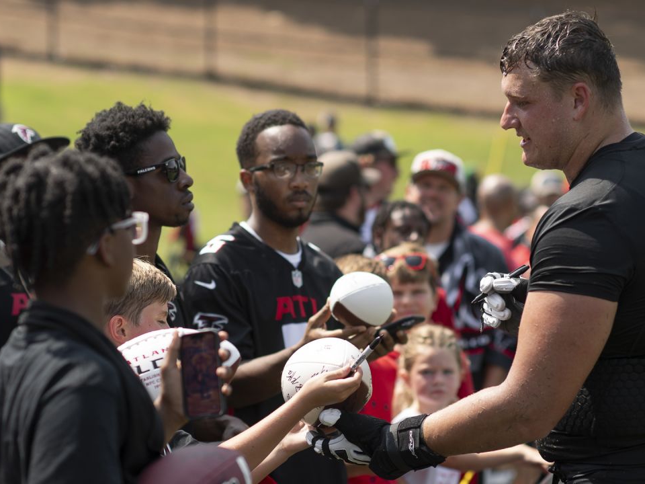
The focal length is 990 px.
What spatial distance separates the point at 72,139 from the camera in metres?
23.1

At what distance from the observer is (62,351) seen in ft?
8.22

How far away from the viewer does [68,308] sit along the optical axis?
2.61m

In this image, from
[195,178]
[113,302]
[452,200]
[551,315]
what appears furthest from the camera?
[195,178]

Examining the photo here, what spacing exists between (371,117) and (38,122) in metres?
9.08

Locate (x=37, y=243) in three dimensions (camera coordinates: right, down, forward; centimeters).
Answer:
(-73, 0, 256)

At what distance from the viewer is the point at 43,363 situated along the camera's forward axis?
249cm

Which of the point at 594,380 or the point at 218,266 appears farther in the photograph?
the point at 218,266

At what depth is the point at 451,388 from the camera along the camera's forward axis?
561cm

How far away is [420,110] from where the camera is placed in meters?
29.0

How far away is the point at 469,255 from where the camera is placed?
759cm

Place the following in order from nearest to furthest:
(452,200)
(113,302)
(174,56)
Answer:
(113,302) < (452,200) < (174,56)

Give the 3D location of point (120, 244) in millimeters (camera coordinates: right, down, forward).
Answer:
(-539, 6, 2671)

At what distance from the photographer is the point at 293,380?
3.90 m

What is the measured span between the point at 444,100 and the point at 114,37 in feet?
37.1

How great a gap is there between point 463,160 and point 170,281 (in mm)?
20394

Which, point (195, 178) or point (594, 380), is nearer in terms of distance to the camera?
point (594, 380)

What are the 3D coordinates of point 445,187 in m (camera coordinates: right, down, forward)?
(1.00, -0.44, 8.02)

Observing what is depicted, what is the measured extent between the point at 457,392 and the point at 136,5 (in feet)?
108

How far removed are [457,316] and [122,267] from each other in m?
4.91

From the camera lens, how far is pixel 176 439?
365 cm

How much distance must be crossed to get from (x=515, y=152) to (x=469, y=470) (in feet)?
68.2
